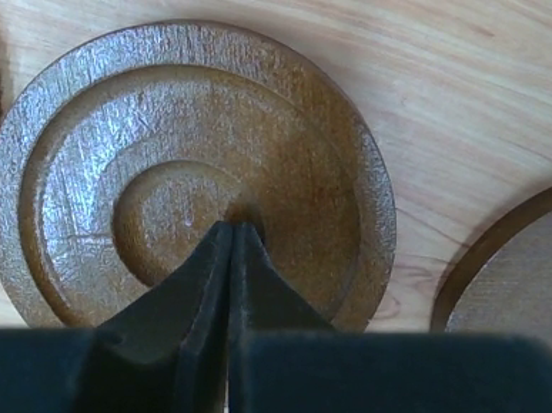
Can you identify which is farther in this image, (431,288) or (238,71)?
(431,288)

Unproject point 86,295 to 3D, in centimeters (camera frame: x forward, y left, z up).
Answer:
(15.6, 5.3, -2.5)

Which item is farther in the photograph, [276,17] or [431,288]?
[431,288]

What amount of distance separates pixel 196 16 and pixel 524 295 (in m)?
0.11

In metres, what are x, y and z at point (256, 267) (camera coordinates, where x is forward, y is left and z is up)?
(0.110, 0.004, -0.012)

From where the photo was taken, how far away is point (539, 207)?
0.477 feet

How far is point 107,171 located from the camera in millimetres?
144

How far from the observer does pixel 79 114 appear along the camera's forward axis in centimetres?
13.9

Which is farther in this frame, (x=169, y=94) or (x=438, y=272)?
(x=438, y=272)

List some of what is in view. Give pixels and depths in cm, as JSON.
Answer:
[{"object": "following dark coaster", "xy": [190, 175], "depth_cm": 14.5}]

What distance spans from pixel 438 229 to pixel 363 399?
5.06 inches

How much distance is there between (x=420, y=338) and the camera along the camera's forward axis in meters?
0.03

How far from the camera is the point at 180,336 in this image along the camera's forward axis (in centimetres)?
7.6

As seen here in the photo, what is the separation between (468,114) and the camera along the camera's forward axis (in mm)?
143

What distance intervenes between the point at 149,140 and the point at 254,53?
0.04m

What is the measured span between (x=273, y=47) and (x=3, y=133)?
2.91 inches

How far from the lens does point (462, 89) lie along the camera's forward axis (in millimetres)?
140

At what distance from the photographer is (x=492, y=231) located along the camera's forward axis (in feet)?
0.50
